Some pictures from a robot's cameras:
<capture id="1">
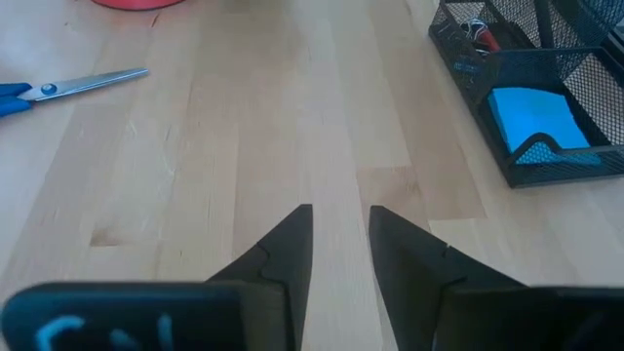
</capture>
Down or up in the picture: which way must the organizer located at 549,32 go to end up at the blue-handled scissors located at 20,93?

down

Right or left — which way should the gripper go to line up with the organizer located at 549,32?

right

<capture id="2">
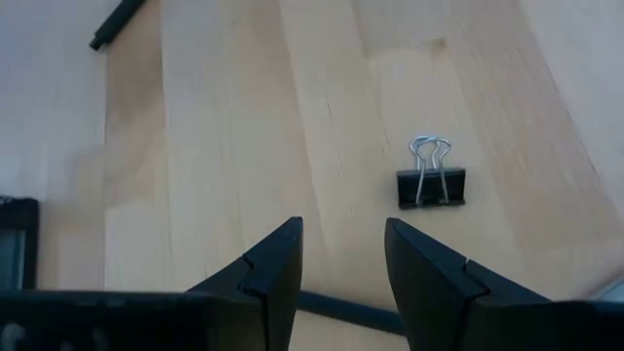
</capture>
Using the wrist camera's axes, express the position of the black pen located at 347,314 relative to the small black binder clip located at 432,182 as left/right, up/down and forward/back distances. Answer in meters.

left by 0.044 metres / down by 0.067 metres / back by 0.004 metres

